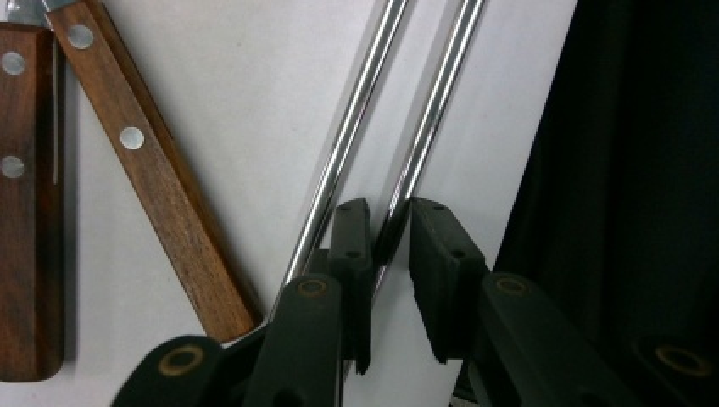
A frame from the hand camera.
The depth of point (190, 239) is 101 mm.
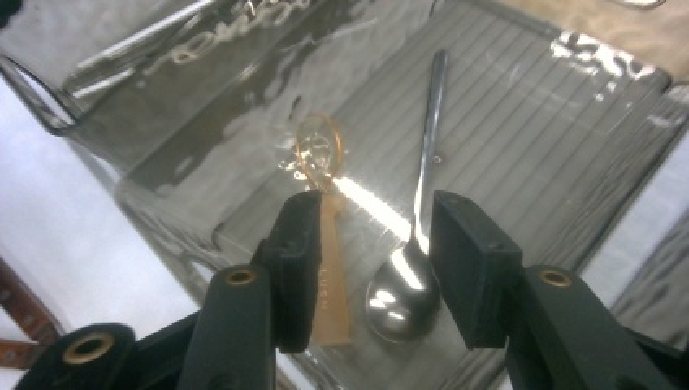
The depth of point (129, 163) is 202 mm.
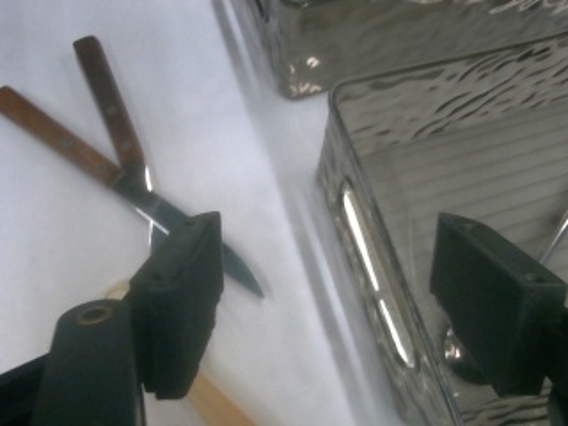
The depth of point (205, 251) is 85 mm.
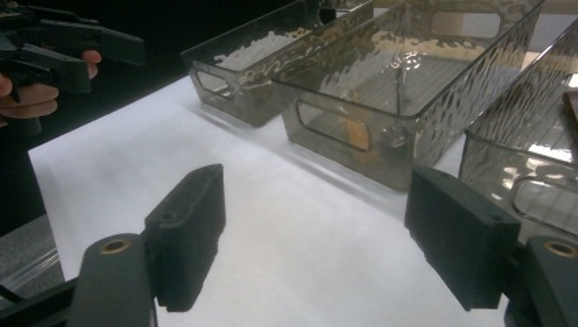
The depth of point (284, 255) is 226 mm.
